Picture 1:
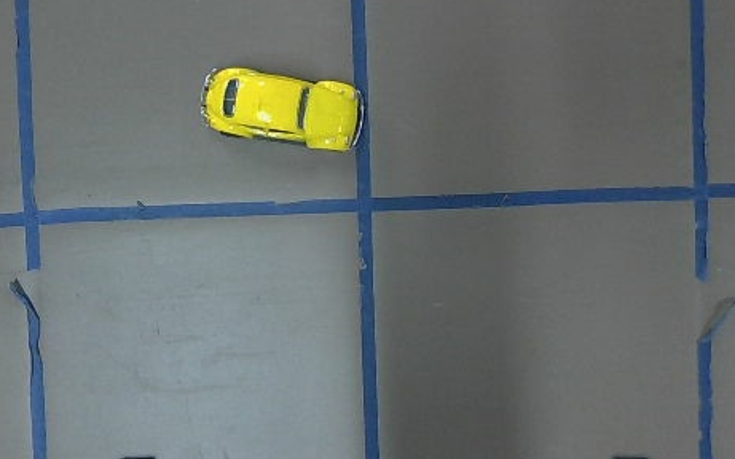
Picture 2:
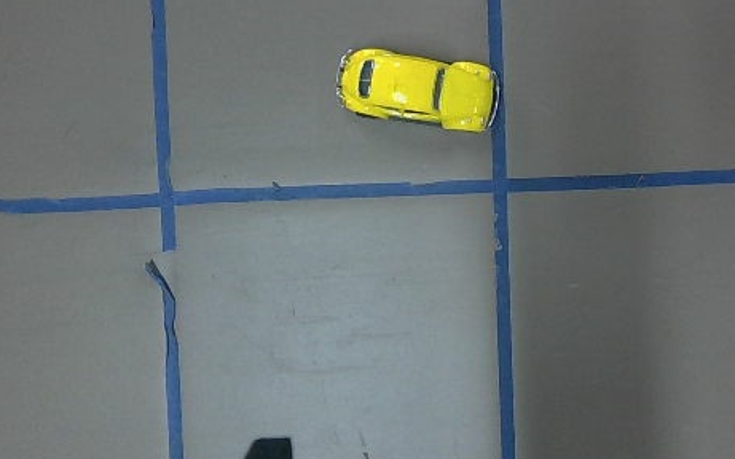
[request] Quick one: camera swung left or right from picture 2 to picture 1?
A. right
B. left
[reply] A.
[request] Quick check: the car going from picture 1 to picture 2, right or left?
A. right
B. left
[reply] A.
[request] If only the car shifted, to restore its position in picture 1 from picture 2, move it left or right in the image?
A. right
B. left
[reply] B.
